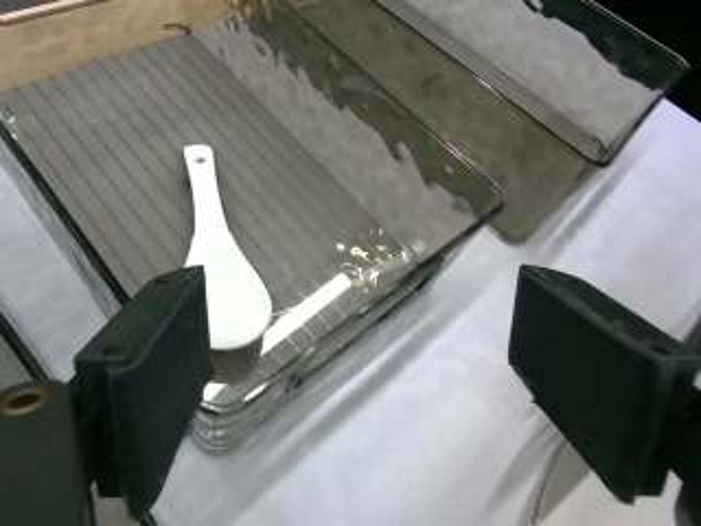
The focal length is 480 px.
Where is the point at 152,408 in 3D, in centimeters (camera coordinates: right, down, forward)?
(-3.0, 2.2, 7.0)

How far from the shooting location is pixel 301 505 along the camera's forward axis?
0.196 meters

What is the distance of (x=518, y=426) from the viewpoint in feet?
0.787

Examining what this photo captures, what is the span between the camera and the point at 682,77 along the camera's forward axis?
0.314m

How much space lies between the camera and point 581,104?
371 mm

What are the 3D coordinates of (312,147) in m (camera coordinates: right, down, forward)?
(-0.024, -0.071, 0.293)

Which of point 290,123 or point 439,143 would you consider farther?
point 290,123

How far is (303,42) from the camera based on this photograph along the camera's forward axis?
25.2cm

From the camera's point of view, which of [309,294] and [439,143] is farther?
[309,294]

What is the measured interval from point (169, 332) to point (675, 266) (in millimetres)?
356

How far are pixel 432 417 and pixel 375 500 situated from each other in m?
0.048

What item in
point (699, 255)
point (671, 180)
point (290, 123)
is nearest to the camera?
point (290, 123)

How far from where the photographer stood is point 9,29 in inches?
10.02

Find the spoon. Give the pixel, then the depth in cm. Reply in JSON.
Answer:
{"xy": [220, 264], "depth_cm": 22.5}

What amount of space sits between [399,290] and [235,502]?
0.110 metres

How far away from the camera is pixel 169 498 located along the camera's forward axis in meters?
0.184

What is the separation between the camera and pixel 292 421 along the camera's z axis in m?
0.212

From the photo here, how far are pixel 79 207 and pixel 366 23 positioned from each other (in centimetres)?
19.0
